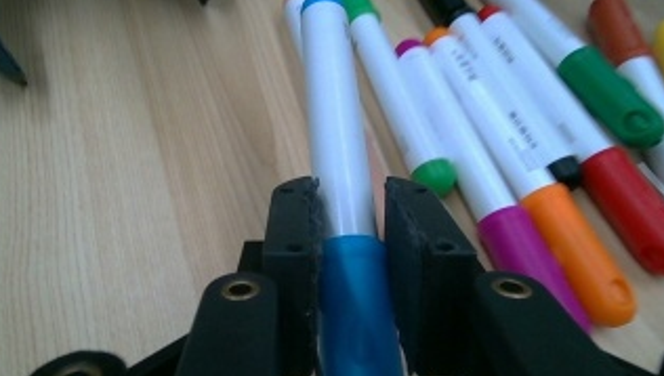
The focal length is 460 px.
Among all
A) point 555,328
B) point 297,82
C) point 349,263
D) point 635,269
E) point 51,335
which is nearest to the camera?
point 555,328

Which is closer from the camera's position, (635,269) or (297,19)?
(635,269)

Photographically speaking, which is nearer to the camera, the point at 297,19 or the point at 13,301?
the point at 13,301

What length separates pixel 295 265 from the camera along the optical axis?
0.243 ft

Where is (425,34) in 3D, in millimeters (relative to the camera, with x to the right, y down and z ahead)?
(45, -74, 220)

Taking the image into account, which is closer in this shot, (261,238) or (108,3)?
(261,238)

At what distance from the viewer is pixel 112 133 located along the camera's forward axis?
177 millimetres

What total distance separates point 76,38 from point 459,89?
0.171 meters

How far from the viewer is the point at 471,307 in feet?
0.238

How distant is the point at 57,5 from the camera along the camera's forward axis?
0.214 meters

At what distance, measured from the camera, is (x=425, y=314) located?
7.6 cm

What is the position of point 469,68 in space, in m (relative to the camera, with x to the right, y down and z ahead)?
(0.056, -0.049, 0.189)

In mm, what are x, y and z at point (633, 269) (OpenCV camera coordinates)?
(105, 28, 163)

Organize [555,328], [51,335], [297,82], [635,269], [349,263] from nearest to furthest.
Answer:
[555,328] → [349,263] → [51,335] → [635,269] → [297,82]

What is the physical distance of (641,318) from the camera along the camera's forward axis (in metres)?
0.153

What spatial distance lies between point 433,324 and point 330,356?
2.2 cm

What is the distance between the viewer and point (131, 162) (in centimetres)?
17.0

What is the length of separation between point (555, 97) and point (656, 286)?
0.077 metres

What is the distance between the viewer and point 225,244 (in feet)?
0.512

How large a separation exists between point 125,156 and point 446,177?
4.73 inches

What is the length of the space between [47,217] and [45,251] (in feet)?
0.043

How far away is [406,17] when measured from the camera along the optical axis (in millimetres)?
226

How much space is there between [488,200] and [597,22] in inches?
4.91
